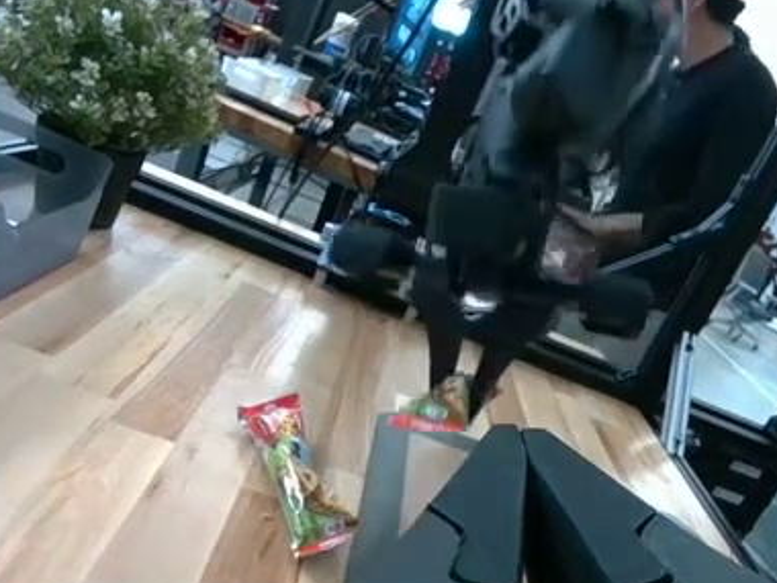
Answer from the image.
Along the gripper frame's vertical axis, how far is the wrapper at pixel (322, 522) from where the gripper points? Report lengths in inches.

6.0 inches down

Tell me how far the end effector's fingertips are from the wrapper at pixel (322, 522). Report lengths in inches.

About 10.6 inches

